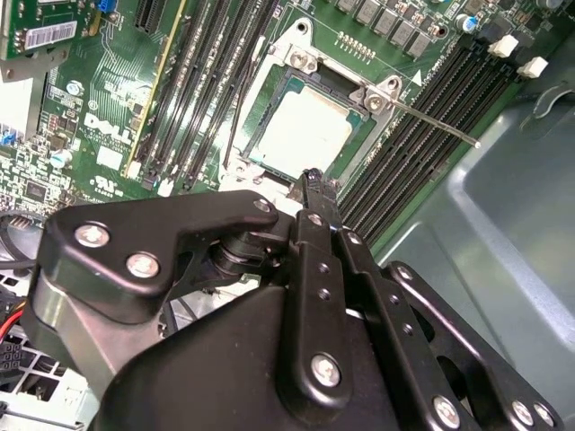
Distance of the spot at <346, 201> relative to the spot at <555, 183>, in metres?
0.107 m
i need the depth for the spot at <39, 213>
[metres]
0.232 m
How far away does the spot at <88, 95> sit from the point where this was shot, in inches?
7.5 in
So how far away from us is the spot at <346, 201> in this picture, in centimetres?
22.5 cm
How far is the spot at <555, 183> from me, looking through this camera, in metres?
0.158 m
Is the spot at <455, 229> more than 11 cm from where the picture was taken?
yes
